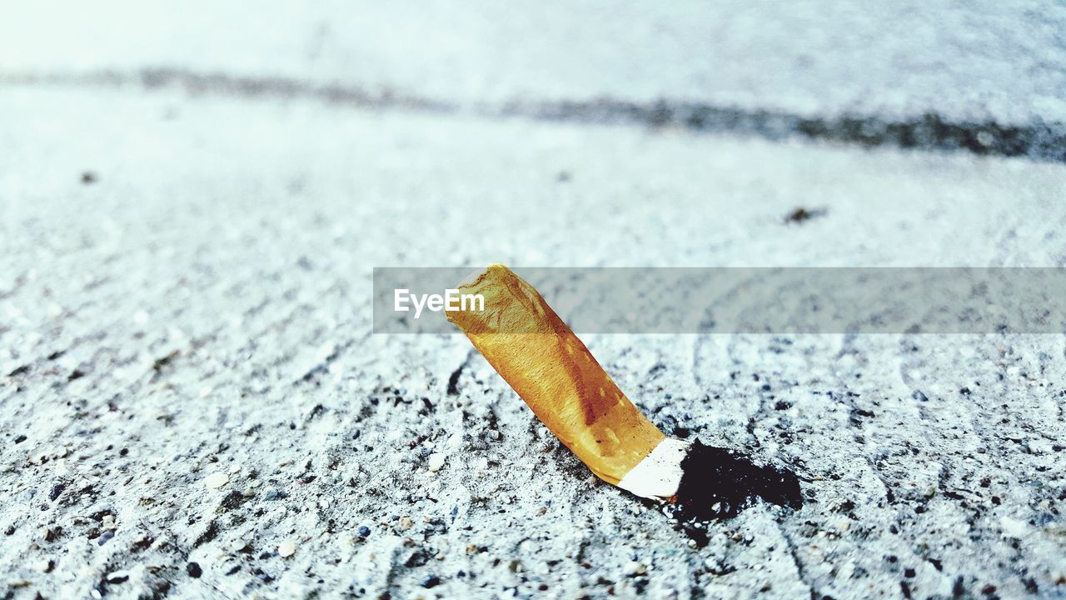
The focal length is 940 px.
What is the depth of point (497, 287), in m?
0.08
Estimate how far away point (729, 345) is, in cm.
10.9
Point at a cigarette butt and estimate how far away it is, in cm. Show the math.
Pixel: (568, 387)
Edge pixels: (468, 280), (673, 496)
Size in pixels = √((673 − 468)² + (496 − 280)²) = 298 px
Real size ≈ 2.7 cm
Depth = focal length × real size / size in pixels = 940 × 2.7 / 298 = 8.5 cm
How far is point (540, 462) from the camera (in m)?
0.09
